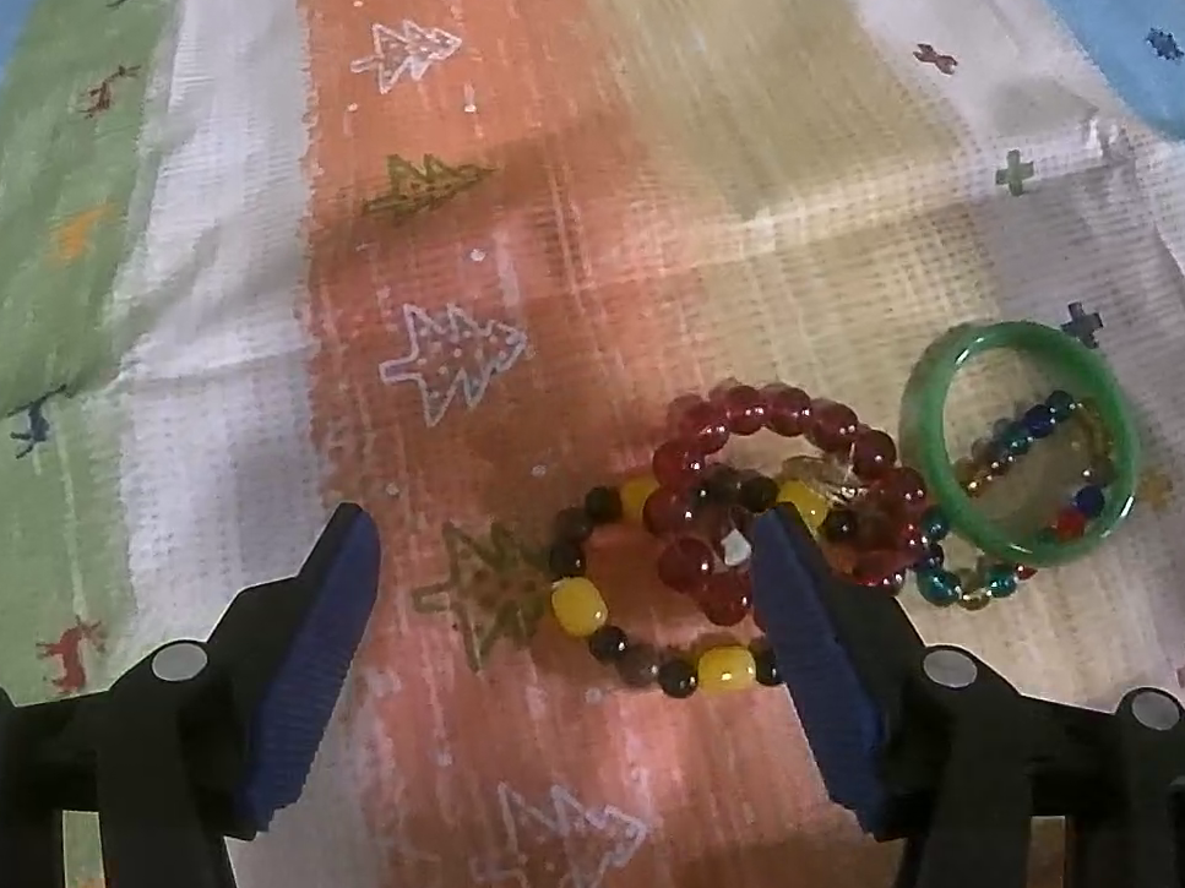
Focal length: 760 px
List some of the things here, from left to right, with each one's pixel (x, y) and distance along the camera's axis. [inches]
black and yellow bracelet: [580, 608], 6.8 in
multicolored bead bracelet: [858, 495], 7.2 in
green jade bangle: [1075, 366], 7.4 in
multicolored bead bracelet: [1088, 396], 7.2 in

